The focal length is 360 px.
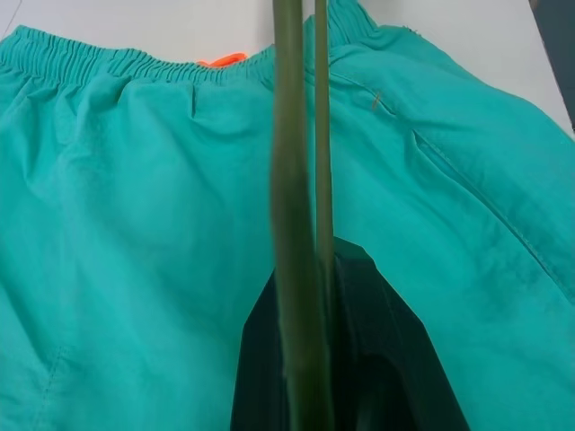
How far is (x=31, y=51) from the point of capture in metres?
0.21

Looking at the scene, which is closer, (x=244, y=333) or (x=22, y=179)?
(x=244, y=333)

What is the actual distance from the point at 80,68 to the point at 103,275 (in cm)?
13.8

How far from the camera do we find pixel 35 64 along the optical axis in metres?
0.21

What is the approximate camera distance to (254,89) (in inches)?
6.86

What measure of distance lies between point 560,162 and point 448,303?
0.07 m

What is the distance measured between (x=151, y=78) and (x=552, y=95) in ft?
0.66

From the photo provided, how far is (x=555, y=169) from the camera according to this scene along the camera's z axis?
0.416 feet

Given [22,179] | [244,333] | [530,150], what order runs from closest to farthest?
[244,333], [530,150], [22,179]

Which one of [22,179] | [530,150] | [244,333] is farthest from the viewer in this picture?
[22,179]

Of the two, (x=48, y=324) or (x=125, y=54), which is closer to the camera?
(x=48, y=324)

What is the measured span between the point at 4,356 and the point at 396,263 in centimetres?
16.2

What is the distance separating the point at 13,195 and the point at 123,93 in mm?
79

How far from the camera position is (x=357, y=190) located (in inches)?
6.00

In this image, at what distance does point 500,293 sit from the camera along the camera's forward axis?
0.13 metres

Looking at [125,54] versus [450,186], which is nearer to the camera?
[450,186]

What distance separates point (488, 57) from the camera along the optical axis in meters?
0.18

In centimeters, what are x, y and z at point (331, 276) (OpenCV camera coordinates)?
(0.9, 1.3, 7.7)

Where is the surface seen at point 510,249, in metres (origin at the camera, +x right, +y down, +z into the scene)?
(0.083, 0.012, 0.132)

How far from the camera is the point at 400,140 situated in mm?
162

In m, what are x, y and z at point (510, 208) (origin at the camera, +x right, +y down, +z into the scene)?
(0.084, -0.003, 0.133)

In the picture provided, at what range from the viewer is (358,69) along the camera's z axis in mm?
171

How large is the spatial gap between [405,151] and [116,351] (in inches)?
5.84
